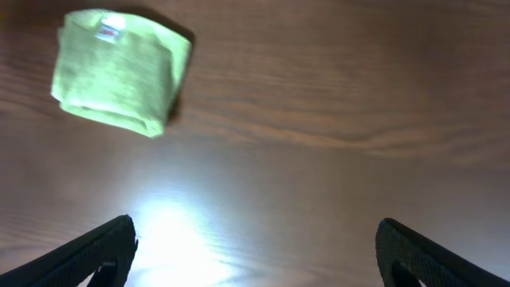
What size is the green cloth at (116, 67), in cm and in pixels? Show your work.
True size ≈ 13.6 cm
Edges: (101, 121), (132, 15)
Size in the image = √((132 - 101)² + (121 - 15)²) = 110 px
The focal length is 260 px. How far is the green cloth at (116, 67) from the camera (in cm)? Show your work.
Depth = focal length × true size / size in the image = 260 × 13.6 / 110 = 32.1 cm
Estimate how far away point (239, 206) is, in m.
0.352
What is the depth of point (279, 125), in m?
0.341
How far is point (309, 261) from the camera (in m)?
0.353
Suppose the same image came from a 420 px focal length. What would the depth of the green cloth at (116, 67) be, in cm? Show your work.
Depth = focal length × true size / size in the image = 420 × 13.6 / 110 = 51.9 cm
